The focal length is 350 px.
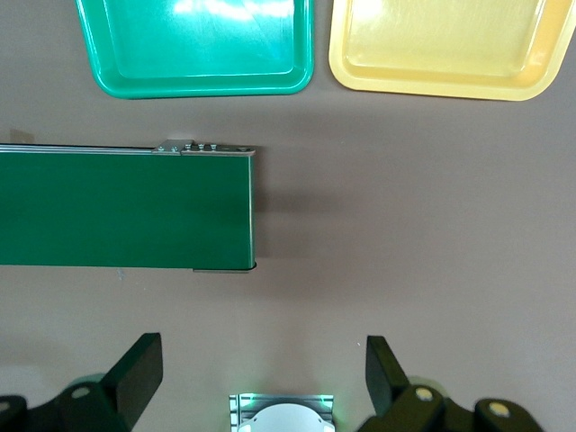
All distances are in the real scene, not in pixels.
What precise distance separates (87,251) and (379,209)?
389 millimetres

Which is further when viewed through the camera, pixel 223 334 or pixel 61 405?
pixel 223 334

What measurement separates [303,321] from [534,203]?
0.387 metres

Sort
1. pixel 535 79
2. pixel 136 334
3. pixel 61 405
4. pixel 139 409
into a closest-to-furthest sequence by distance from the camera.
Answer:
pixel 61 405
pixel 139 409
pixel 535 79
pixel 136 334

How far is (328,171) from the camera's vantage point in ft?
1.541

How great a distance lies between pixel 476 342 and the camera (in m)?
0.600

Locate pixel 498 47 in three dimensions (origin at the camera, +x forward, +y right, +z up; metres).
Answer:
(0.407, 0.245, 0.201)

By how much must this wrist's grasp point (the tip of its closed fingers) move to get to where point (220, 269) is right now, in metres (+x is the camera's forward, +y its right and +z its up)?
(0.288, -0.080, -0.008)

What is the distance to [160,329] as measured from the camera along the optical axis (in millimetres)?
584

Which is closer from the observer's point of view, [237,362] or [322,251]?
[322,251]

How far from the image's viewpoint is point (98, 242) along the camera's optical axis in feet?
1.414

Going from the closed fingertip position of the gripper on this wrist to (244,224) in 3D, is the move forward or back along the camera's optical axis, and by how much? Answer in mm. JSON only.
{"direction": "forward", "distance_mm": 264}

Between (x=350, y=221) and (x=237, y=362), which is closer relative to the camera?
(x=350, y=221)

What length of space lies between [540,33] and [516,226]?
0.253 meters

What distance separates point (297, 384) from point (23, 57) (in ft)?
2.104

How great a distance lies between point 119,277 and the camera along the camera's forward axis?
540 millimetres

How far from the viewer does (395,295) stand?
0.557 metres

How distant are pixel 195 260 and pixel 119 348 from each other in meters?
0.293

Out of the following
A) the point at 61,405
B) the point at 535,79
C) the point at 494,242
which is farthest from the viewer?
the point at 494,242

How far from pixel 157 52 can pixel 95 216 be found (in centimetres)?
20.8

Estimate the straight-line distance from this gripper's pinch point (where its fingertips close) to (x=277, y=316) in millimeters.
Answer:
422

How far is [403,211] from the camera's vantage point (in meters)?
0.495

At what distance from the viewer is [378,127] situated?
1.461 feet

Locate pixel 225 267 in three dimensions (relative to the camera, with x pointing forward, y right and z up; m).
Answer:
(0.451, -0.084, -0.065)

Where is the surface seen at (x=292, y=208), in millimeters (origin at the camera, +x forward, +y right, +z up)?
(491, 2, 13)

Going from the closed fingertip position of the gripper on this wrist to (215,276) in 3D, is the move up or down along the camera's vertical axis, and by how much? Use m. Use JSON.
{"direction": "down", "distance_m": 0.032}

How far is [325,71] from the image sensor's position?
1.368ft
